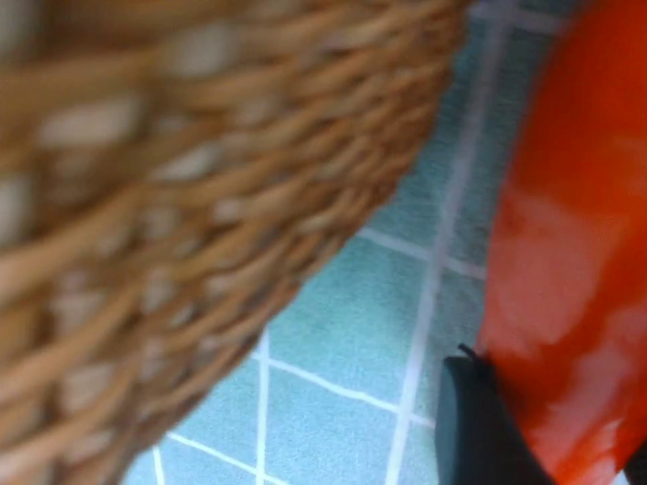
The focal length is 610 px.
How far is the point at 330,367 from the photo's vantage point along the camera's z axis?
0.492 ft

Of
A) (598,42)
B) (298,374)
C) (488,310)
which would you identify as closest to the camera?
(598,42)

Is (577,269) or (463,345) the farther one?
(463,345)

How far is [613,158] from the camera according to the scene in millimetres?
81

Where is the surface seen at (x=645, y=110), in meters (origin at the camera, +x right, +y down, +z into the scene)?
(0.040, -0.016, 0.077)

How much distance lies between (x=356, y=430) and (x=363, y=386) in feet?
0.050

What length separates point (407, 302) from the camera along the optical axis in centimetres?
13.0

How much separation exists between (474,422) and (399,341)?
4.8 cm

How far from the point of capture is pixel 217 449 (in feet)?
0.618

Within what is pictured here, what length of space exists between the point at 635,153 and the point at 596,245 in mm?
14

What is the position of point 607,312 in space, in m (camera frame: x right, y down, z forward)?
(0.041, 0.010, 0.089)

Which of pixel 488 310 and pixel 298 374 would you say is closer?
pixel 488 310

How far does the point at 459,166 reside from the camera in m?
0.110

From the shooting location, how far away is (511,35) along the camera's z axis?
0.098 m

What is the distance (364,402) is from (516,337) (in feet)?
0.192

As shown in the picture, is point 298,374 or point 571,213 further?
point 298,374

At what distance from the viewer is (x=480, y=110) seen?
0.105 meters

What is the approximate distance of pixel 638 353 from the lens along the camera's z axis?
0.090m

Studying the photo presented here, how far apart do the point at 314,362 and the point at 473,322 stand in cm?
4.5

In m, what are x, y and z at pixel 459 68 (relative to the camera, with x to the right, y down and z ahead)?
(0.023, -0.029, 0.103)

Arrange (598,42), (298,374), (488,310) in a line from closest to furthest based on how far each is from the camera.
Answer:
(598,42)
(488,310)
(298,374)

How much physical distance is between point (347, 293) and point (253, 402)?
53 millimetres

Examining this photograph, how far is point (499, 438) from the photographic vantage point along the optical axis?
8.4cm
